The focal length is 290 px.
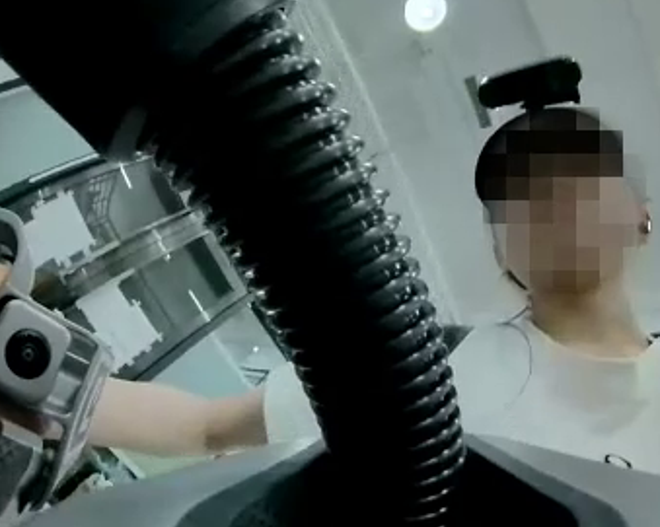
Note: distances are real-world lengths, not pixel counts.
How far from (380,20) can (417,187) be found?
2.472 m

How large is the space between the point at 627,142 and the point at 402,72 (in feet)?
10.727

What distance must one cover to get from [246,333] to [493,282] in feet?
12.344

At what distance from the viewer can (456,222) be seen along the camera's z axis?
4181 mm

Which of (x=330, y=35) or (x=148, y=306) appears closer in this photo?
(x=148, y=306)

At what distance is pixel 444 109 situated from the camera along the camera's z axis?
3.603 m

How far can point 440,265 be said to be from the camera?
15.149 feet

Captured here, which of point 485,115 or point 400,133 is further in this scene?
point 400,133

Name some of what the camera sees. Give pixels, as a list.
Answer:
- ribbed hose (345,306)

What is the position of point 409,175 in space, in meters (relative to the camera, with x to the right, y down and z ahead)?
(1.149, -1.331, 4.238)

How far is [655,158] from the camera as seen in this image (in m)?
2.398

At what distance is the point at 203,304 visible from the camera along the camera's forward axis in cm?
269.5

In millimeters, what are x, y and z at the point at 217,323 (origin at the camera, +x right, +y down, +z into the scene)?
(-1047, 535, 2684)

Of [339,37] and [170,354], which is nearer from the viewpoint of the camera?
[170,354]

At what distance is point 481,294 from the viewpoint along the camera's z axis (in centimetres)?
449.2

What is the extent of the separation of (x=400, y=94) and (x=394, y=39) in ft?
2.527

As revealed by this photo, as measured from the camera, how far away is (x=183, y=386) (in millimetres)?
2388

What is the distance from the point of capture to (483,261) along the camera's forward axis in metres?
4.231
